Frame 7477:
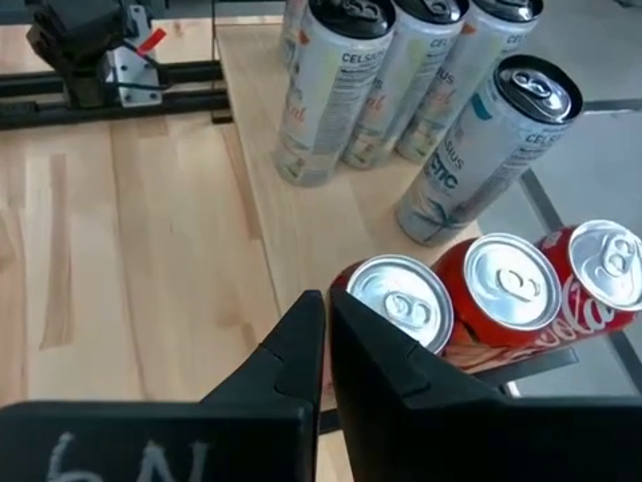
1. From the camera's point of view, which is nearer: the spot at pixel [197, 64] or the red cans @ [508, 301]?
the red cans @ [508, 301]
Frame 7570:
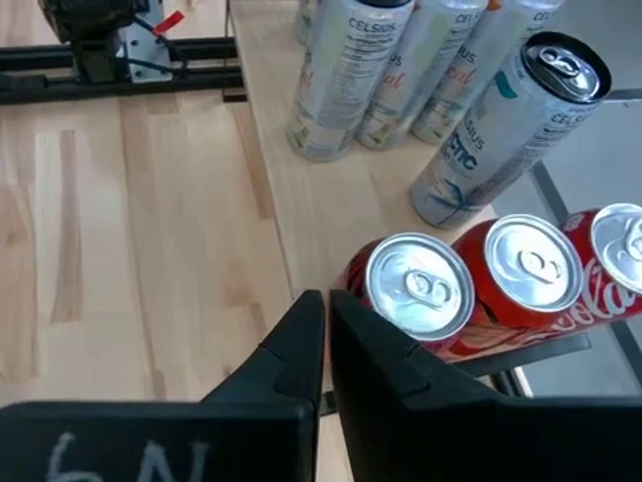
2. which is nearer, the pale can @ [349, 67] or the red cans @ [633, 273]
the red cans
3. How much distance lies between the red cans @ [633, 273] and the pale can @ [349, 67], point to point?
~198 mm
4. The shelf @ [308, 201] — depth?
~357 mm
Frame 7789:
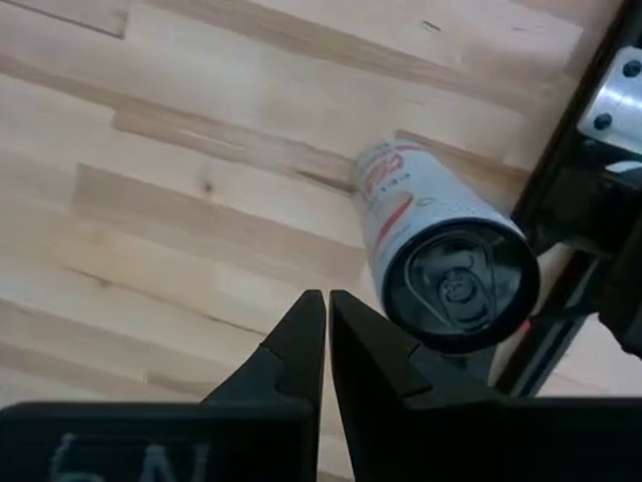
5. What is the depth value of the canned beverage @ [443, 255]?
~155 mm
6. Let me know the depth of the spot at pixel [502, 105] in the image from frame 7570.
~259 mm
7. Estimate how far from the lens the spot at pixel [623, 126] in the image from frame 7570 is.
~2017 mm
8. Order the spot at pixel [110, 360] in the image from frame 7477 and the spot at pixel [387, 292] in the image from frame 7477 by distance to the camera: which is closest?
the spot at pixel [387, 292] in the image from frame 7477
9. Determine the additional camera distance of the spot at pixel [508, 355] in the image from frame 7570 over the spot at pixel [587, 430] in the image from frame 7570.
~265 mm
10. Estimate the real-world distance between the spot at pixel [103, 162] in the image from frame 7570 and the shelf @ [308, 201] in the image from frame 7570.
~282 mm
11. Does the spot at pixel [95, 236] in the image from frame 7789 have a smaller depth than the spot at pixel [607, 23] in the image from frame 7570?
yep
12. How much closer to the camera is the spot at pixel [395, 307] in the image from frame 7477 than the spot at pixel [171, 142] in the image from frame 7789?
79 mm
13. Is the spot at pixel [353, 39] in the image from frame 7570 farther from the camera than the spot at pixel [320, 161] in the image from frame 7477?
nope
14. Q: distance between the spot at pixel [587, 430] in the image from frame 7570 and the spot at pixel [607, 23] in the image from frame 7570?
~2972 mm
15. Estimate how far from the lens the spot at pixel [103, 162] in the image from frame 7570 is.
~489 mm
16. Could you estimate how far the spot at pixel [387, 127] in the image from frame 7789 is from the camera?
~284 mm
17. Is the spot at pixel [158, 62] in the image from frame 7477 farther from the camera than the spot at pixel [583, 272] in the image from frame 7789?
yep
